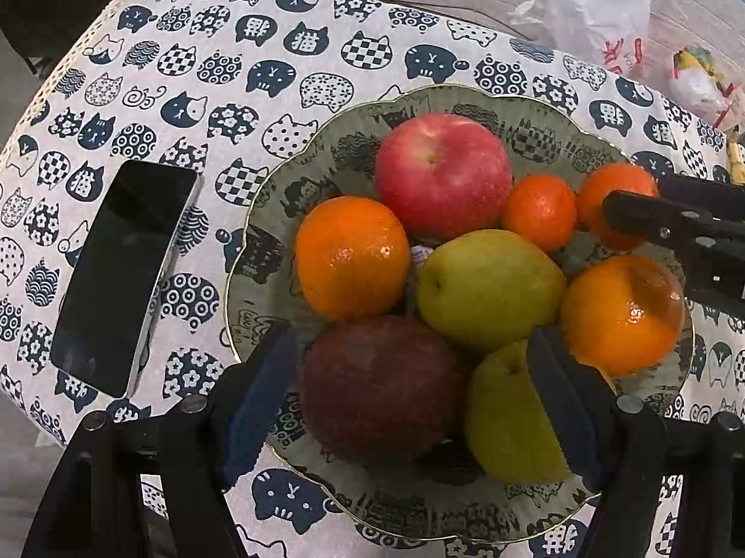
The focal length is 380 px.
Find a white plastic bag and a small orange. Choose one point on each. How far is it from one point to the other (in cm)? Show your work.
White plastic bag: pixel (602, 27), depth ≈ 55.2 cm
Small orange: pixel (352, 247), depth ≈ 16.3 cm
Gap across the image ≈ 52.7 cm
Depth gap = 55.2 - 16.3 = 38.9 cm
Straight-line distance = √(gap across the image² + depth gap²) = √(52.7² + 38.9²) = 65.5 cm
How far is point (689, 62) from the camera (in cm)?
53.9
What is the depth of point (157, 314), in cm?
18.9
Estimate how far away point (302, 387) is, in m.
0.138
